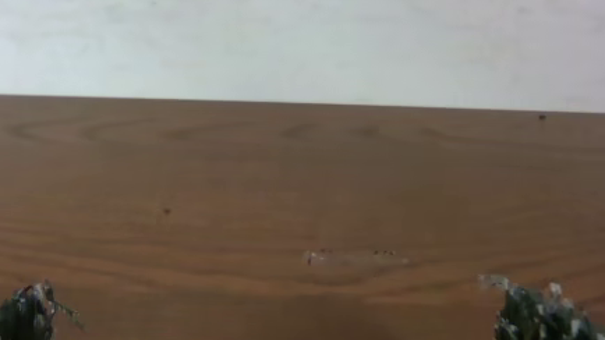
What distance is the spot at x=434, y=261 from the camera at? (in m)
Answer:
Roughly 0.365 m.
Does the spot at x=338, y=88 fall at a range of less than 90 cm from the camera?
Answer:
yes
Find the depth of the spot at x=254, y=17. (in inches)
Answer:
Maybe 22.0 in.
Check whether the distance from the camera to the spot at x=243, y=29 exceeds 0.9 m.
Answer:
no
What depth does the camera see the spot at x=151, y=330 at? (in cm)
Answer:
Roughly 28.8 cm from the viewpoint.
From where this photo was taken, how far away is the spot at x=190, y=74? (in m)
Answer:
Around 0.592 m.
